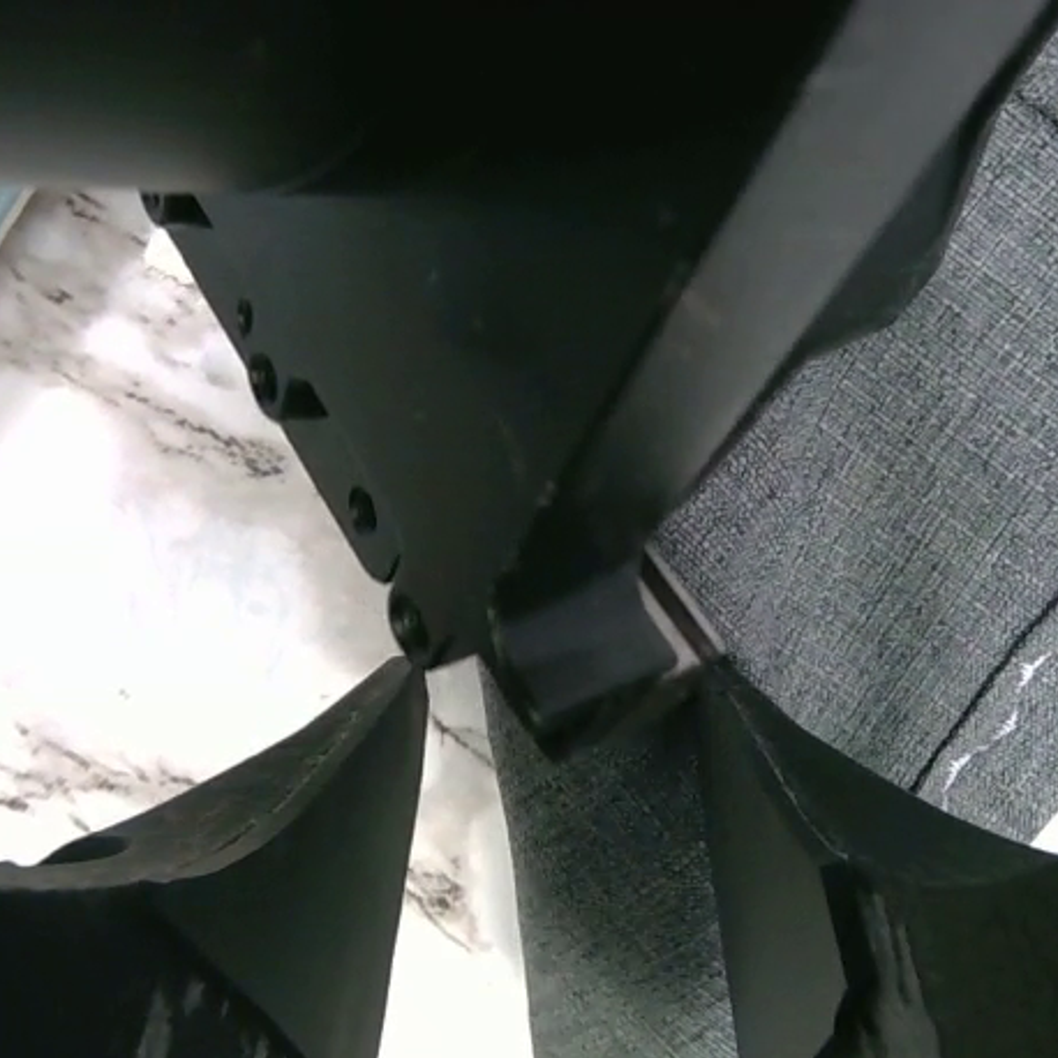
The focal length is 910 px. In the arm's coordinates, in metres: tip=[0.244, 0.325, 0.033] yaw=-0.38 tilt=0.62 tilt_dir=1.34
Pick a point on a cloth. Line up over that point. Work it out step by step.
Cloth: at (971, 537)
Going straight down, the gripper lands at: (574, 638)
Error right in the image: about 0.068 m
Error up in the image: about 0.021 m
Image right, in the arm's axes = (cos(yaw), sin(yaw)) = (cos(-0.38), sin(-0.38)) = (0.929, -0.371)
Image up, in the arm's axes = (-sin(yaw), cos(yaw)) = (0.371, 0.929)
Move = error right * image right + error up * image up = 0.068 * (0.929, -0.371) + 0.021 * (0.371, 0.929) = (0.071, -0.006) m
Goal = tip + move = (0.244, 0.325) + (0.071, -0.006) = (0.315, 0.319) m
Distance to move = sqrt(0.071^2 + (-0.006)^2) = 0.071 m
Lined up before the move (within 0.02 m)? 0.071 >= 0.02, so no
